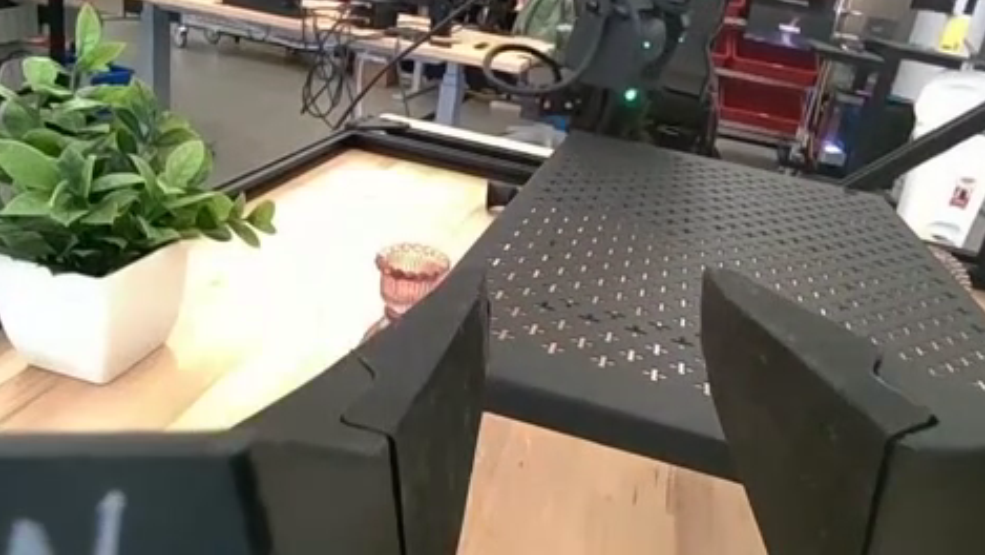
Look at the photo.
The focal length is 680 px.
find the forward offset of the potted plant at (61, 188) from the fingertips along the gripper's axis
~16.2 cm
Tell me which way, left or right, the TCP should go for the potted plant at (61, 188).
left
